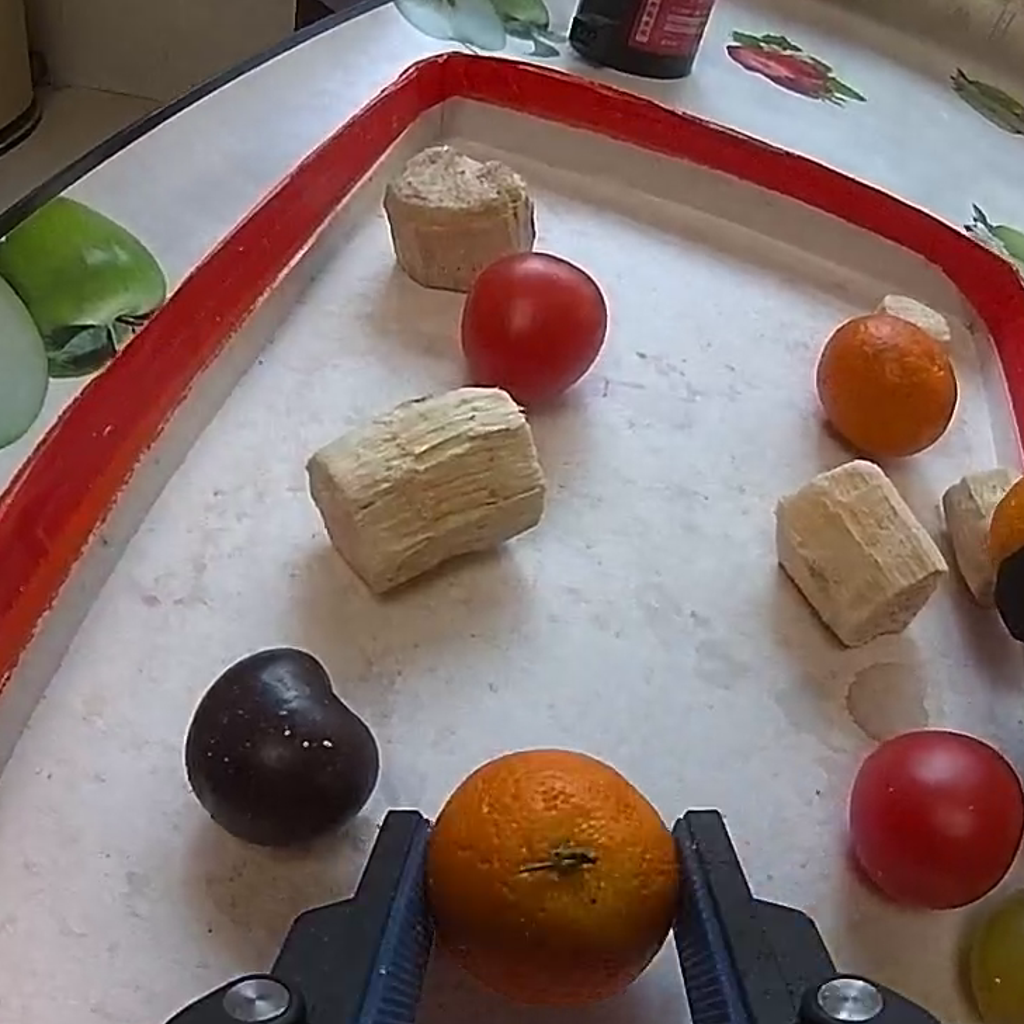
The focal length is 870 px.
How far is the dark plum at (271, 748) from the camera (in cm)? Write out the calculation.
Real size ≈ 2.7 cm
Edges: (218, 677), (332, 829)
Size in the image = √((332 - 218)² + (829 - 677)²) = 190 px
Distance from the camera = focal length · real size / size in the image = 870 · 2.7 / 190 = 12.4 cm
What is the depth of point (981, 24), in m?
0.466
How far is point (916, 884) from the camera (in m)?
0.133
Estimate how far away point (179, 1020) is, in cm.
7.1
